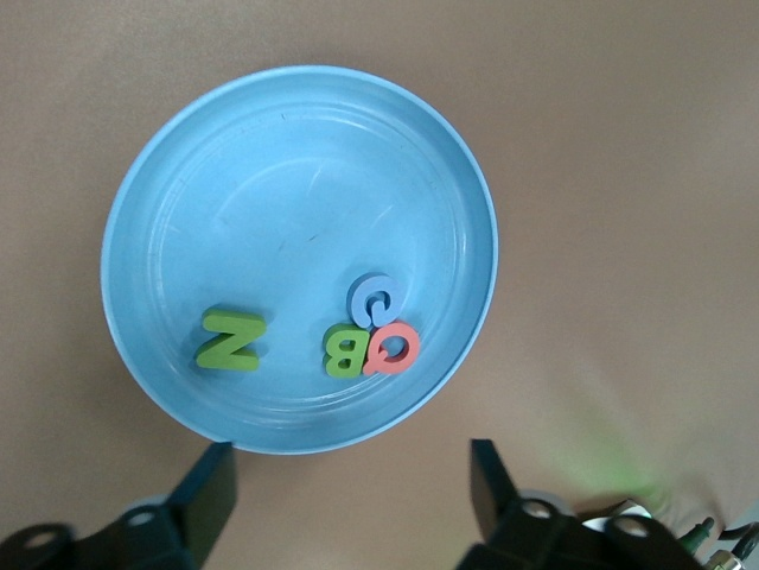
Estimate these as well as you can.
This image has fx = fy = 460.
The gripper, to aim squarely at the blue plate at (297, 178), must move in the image up.
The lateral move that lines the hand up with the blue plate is 0.031 metres to the left.
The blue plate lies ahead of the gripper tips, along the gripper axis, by 0.079 metres.
